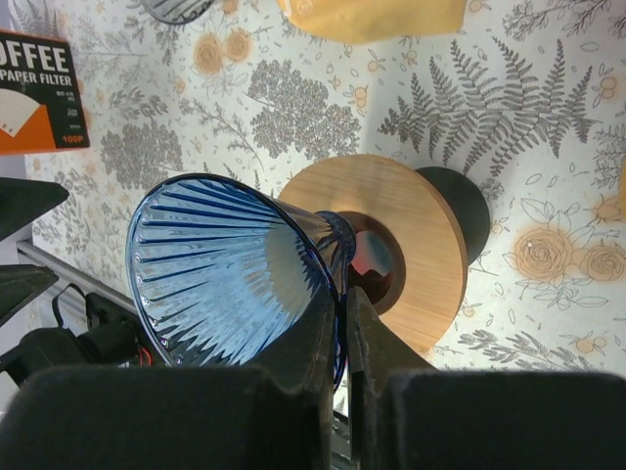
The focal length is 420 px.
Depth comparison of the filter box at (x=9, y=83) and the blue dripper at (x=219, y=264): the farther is the filter box.
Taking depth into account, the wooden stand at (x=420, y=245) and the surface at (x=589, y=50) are 18.9 centimetres apart.
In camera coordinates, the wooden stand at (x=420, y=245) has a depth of 20.8 centimetres.
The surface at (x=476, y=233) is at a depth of 31.5 centimetres.
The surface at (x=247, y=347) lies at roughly 18.4 centimetres from the camera.
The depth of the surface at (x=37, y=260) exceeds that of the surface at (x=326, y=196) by 50.6 centimetres.
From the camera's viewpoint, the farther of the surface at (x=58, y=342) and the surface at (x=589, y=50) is the surface at (x=58, y=342).
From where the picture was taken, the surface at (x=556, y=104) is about 28.1 centimetres away.
